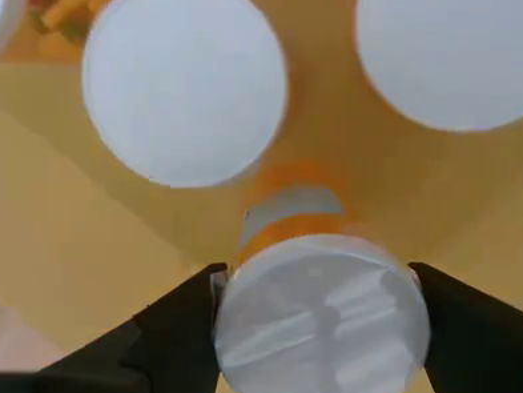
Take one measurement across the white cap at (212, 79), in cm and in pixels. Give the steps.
Real span ≈ 4.4 cm
Opposite edges: (83, 79), (286, 79)
Apparent span = 286 − 83 = 203 px
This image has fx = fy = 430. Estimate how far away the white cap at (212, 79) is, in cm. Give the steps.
Distance = focal length × real span / apparent span = 430 × 4.4 / 203 = 9.3 cm
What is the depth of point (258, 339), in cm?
8.7
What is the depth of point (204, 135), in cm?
9.3
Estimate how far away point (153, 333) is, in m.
0.069
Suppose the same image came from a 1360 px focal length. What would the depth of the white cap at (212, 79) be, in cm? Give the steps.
Distance = focal length × real span / apparent span = 1360 × 4.4 / 203 = 29.5 cm
